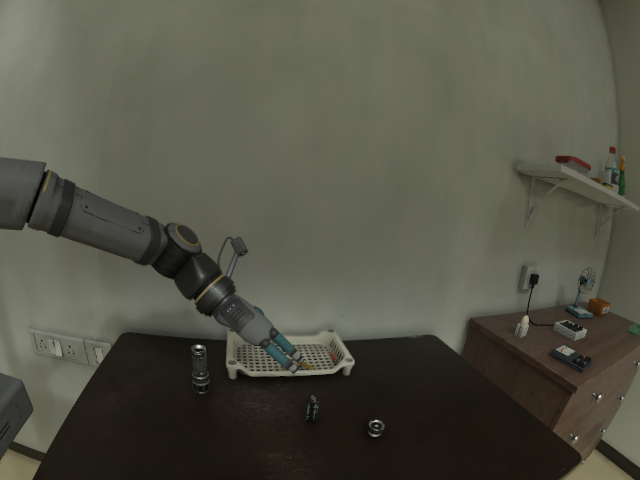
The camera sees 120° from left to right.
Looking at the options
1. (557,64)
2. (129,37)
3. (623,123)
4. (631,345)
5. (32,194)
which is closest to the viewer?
(32,194)

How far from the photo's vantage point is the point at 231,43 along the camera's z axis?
604mm

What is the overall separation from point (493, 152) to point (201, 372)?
3.240 ft

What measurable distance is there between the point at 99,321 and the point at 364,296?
733mm

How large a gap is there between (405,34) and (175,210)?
0.77m

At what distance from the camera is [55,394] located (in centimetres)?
63.7

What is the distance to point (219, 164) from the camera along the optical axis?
2.161 ft

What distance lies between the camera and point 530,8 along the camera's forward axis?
30.44 inches

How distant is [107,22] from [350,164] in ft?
2.49

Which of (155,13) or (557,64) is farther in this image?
(557,64)

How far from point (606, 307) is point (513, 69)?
1.08m

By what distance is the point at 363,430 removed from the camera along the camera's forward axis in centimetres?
46.7

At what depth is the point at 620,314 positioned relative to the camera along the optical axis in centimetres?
102.2

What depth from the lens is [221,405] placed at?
488mm

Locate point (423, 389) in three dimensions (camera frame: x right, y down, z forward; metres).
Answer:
(0.231, 0.334, 0.598)

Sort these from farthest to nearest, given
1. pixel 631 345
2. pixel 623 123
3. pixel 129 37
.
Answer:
pixel 623 123 > pixel 631 345 > pixel 129 37

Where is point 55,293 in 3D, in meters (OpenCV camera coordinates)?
(-0.722, 0.146, 0.601)

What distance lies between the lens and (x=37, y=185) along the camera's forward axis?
204mm

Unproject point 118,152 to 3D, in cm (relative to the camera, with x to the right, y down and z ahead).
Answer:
(-47.7, -20.7, 59.1)

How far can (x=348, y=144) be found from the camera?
28.36 inches

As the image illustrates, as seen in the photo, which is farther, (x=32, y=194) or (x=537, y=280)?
(x=537, y=280)

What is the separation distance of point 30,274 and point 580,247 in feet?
6.81

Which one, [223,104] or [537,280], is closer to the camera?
[223,104]
